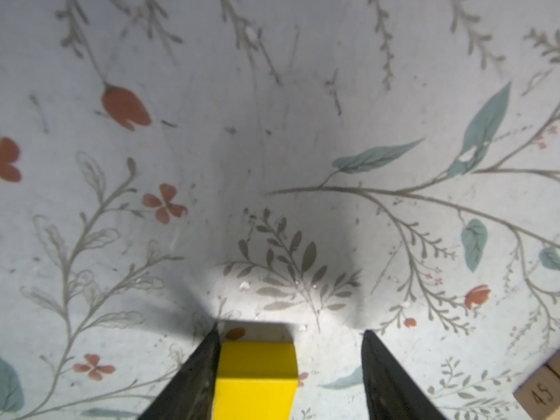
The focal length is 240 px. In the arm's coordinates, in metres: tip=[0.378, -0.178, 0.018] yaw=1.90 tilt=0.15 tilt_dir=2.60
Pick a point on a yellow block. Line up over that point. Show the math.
Yellow block: pixel (256, 382)
Going straight down, the gripper lands at: (288, 347)
Offset right in the picture ≈ -0.014 m
Offset up in the picture ≈ -0.003 m
Picture right, in the arm's axes = (cos(yaw), sin(yaw)) = (cos(1.90), sin(1.90)) = (-0.323, 0.946)
Picture up, in the arm's axes = (-sin(yaw), cos(yaw)) = (-0.946, -0.323)
Move = offset right × picture right + offset up × picture up = -0.014 × (-0.323, 0.946) + (-0.003) × (-0.946, -0.323) = (0.007, -0.012) m
New position = tip + move = (0.378, -0.178) + (0.007, -0.012) = (0.385, -0.190) m
Distance to move = √(0.007² + (-0.012)²) = 0.014 m
Lined up to begin with (within 0.02 m)? 0.014 < 0.02, so yes
